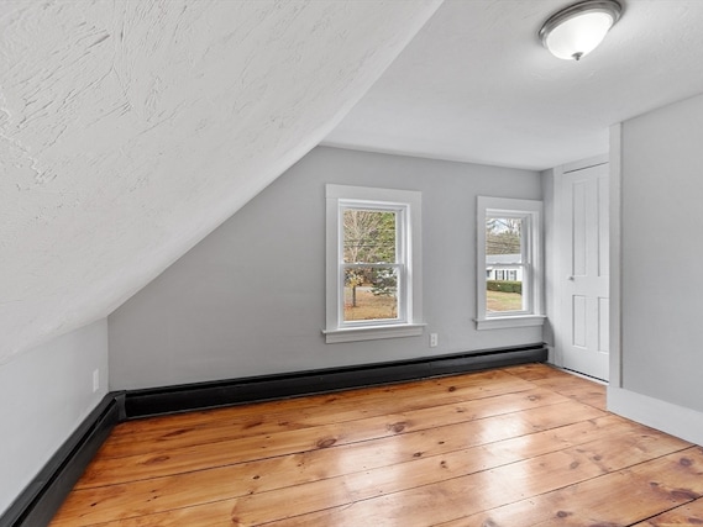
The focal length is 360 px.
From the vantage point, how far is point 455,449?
2.11m

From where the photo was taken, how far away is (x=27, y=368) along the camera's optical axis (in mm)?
1498

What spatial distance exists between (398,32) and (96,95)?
94cm

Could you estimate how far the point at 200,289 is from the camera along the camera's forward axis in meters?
2.74

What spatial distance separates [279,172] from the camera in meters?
2.33

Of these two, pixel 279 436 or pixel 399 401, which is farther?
pixel 399 401

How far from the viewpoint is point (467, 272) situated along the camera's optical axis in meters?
3.56

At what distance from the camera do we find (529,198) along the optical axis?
3.86 m

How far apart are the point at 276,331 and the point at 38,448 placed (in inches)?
61.3

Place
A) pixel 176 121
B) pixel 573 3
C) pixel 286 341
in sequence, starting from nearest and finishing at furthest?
pixel 176 121 → pixel 573 3 → pixel 286 341

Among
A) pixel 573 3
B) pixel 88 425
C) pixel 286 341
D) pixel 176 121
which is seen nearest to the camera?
pixel 176 121

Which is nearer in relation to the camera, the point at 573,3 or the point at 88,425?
the point at 573,3

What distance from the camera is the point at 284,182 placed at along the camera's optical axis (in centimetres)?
293

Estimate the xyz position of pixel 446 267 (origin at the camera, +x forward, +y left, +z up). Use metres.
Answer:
(3.48, -0.93, -0.04)

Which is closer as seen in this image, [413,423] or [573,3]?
[573,3]

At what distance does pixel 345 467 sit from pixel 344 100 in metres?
1.84

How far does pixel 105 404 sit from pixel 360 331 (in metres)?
1.88

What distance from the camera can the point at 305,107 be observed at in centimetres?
104

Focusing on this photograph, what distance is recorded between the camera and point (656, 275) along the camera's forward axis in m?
2.41

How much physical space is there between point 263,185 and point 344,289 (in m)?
1.20

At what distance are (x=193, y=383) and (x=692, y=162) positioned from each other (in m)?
3.67

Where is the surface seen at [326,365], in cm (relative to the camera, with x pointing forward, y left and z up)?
(305, 21, -87)

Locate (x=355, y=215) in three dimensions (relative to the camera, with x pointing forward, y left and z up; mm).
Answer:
(3256, -36, 438)
